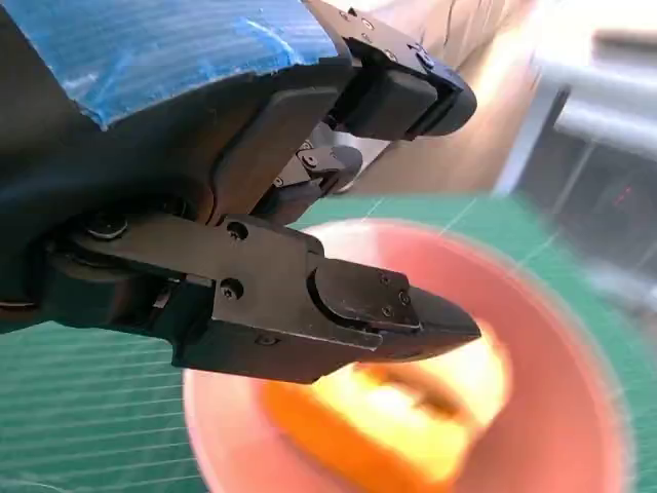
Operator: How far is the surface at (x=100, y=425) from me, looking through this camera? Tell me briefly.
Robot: Approximately 0.247 m.
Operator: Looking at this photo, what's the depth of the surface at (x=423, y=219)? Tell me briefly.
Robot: Looks like 0.440 m.
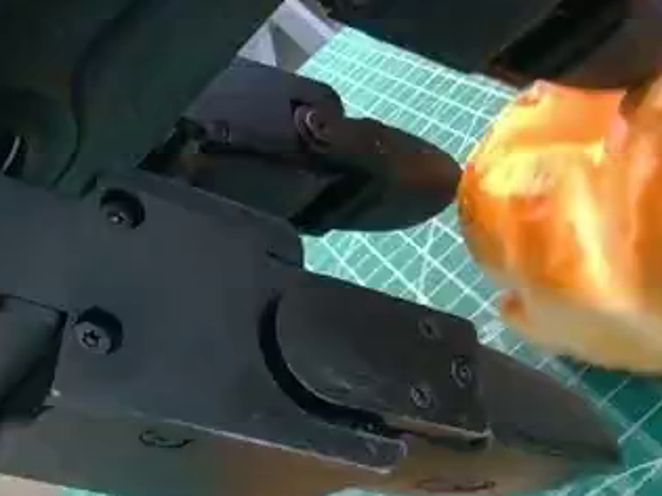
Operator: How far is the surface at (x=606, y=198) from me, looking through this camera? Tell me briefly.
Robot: Approximately 0.146 m.
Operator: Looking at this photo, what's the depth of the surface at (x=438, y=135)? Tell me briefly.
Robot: Looks like 0.281 m.
